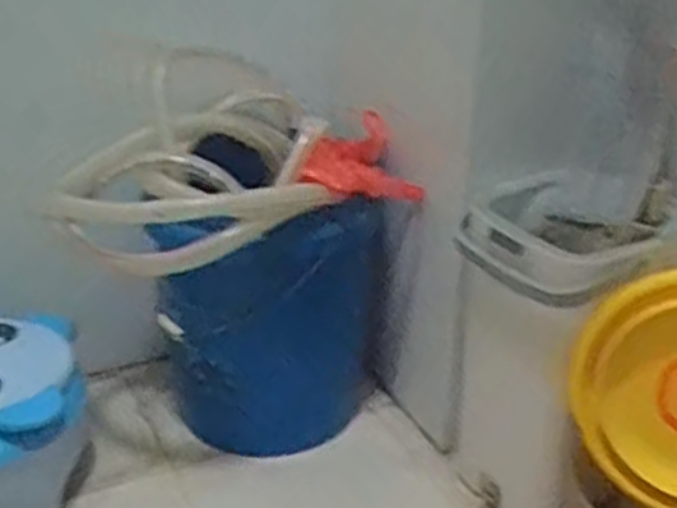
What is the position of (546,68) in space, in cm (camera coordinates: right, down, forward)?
(22.5, -20.1, 101.6)

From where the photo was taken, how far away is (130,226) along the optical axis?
1.027 meters

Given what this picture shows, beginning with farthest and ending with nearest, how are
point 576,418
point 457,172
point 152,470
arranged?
point 152,470 → point 457,172 → point 576,418

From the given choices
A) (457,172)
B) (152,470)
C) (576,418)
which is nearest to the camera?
(576,418)

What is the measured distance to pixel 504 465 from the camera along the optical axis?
1.166 meters

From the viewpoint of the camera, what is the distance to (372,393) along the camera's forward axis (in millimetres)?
1336

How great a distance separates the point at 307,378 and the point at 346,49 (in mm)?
442

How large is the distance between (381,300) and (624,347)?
386 millimetres

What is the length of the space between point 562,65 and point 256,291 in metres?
0.441

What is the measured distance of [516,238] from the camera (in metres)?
1.004

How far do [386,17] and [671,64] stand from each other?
0.346 metres

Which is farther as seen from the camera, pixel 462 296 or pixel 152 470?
pixel 152 470

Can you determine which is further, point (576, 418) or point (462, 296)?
point (462, 296)

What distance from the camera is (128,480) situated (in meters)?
1.274

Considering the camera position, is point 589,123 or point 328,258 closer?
point 589,123

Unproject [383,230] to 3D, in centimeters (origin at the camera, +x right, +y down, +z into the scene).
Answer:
(5.6, -3.0, 118.8)

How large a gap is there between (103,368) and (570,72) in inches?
31.15

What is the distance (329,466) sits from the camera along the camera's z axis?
4.127ft

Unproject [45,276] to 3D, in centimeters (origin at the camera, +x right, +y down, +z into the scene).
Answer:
(-39.8, 3.0, 127.5)

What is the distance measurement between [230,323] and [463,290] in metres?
0.294

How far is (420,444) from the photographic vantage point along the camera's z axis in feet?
4.137

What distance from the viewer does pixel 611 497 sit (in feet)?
3.565

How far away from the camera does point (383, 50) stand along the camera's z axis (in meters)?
1.145
